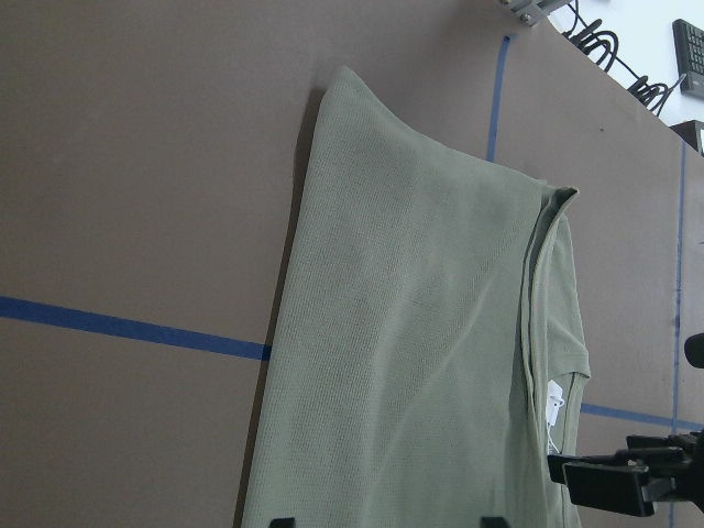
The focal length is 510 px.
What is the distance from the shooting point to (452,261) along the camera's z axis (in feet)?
1.433

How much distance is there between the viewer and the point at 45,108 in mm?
269

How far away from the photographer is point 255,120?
0.340m

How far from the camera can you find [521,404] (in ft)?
1.552

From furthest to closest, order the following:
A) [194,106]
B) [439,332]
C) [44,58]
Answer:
[439,332]
[194,106]
[44,58]

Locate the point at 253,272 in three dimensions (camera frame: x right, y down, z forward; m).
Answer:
(-0.064, 0.003, 0.330)

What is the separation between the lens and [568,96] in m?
0.568

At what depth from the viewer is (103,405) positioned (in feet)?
0.896

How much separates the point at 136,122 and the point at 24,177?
67mm

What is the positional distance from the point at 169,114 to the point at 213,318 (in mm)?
125

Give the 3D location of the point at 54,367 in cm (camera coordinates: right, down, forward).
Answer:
(-15.3, 5.2, 26.1)

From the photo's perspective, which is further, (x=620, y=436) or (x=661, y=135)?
(x=661, y=135)

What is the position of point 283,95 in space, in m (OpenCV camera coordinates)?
(-0.048, -0.119, 0.354)

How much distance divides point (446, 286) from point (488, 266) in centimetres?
5.9

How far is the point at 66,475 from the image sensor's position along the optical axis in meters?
0.260

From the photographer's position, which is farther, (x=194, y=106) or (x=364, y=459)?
(x=364, y=459)

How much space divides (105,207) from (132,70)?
83mm

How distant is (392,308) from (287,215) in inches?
4.27

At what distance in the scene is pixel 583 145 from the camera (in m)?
0.579

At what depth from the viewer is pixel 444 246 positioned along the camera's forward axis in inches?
17.04

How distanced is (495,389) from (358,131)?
0.830 ft

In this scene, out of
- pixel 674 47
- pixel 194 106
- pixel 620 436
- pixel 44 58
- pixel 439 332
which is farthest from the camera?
pixel 674 47

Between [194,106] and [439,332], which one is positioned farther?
[439,332]
